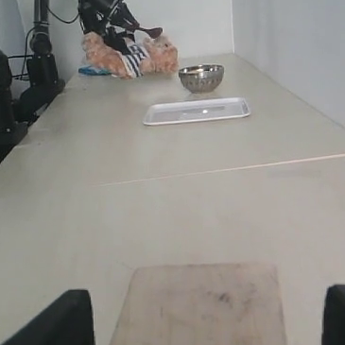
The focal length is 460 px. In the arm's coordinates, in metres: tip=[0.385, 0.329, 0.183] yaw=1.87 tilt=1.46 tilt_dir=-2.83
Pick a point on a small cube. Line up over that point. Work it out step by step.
Small cube: at (199, 333)
Where the gripper would land: (209, 322)
Offset right in the image ≈ -0.002 m
Offset up in the image ≈ -0.004 m
Image right, in the arm's axes = (cos(yaw), sin(yaw)) = (cos(1.87), sin(1.87)) = (-0.295, 0.956)
Image up, in the arm's axes = (-sin(yaw), cos(yaw)) = (-0.956, -0.295)
Move = offset right × image right + offset up × image up = -0.002 × (-0.295, 0.956) + (-0.004) × (-0.956, -0.295) = (0.004, -0.001) m
Target = tip + move = (0.385, 0.329) + (0.004, -0.001) = (0.389, 0.328) m
Distance to move = √(0.004² + (-0.001)²) = 0.004 m
Lined up already (within 0.02 m)? 0.004 < 0.02, so yes
